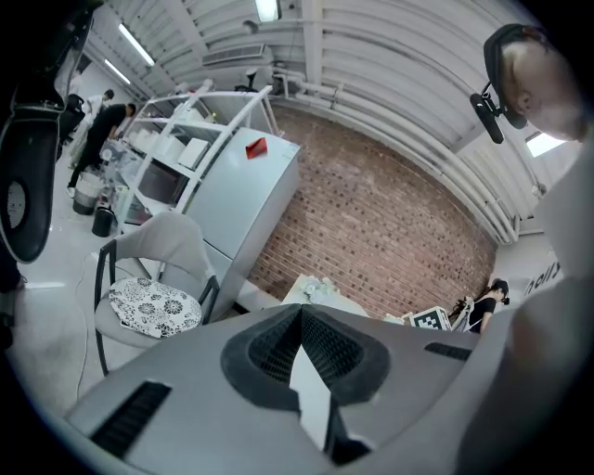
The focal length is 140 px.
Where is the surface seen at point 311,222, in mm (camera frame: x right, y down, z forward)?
(129, -132, 1400)

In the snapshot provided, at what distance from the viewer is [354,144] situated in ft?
4.77

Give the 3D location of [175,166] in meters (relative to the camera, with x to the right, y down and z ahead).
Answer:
(-1.002, -0.564, 0.863)

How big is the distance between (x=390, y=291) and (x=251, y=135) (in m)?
1.91

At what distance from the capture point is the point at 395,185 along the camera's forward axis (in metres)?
1.38

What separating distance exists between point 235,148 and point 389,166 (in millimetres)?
1632

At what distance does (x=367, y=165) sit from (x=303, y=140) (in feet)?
2.65

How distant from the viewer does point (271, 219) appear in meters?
1.12

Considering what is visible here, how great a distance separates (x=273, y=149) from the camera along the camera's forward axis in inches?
32.93

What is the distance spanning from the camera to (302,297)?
655 millimetres

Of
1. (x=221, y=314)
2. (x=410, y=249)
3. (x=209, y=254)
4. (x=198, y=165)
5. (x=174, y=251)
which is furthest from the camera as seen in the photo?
(x=410, y=249)

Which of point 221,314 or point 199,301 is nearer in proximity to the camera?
point 199,301

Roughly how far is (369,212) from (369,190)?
0.828 feet

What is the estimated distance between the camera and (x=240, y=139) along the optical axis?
859 mm

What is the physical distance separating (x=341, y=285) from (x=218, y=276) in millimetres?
1092

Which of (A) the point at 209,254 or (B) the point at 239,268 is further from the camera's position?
(B) the point at 239,268

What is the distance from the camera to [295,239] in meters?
1.39

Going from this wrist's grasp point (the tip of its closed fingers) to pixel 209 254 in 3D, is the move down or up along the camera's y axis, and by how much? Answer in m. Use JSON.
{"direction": "down", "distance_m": 0.071}

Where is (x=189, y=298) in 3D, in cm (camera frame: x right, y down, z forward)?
(-56.0, 32.6, 58.3)

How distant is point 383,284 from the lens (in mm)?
1291

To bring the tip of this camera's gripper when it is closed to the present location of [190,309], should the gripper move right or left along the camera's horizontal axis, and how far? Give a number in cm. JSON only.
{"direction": "left", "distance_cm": 50.5}

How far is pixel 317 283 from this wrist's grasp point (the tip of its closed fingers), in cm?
59.5

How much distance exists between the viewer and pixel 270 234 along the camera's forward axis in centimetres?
133.6

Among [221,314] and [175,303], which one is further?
[221,314]

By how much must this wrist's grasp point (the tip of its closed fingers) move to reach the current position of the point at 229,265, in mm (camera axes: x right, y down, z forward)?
(-433, 136, 697)

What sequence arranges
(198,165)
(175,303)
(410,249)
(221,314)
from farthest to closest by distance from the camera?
(410,249)
(221,314)
(198,165)
(175,303)

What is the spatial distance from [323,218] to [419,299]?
147.2cm
